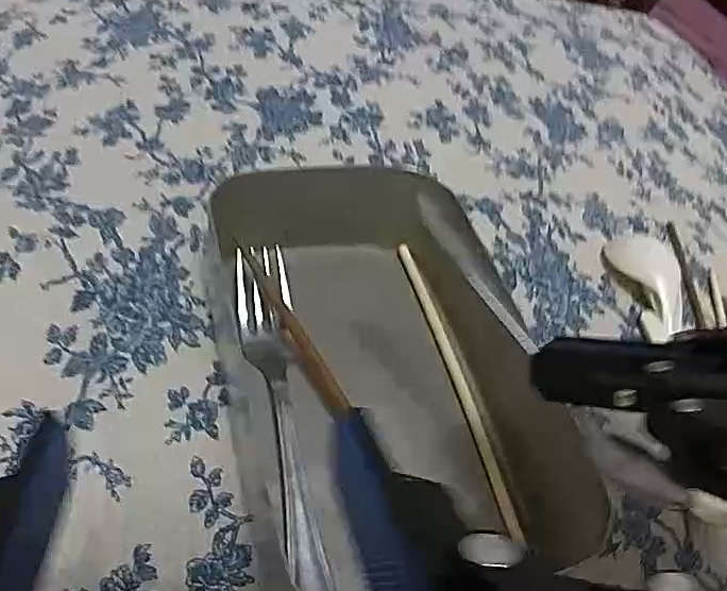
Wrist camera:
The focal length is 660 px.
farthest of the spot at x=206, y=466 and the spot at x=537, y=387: spot at x=206, y=466
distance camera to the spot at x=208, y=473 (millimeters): 254
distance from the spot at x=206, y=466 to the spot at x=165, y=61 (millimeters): 337
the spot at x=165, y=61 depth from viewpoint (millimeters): 463
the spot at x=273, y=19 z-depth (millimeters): 543
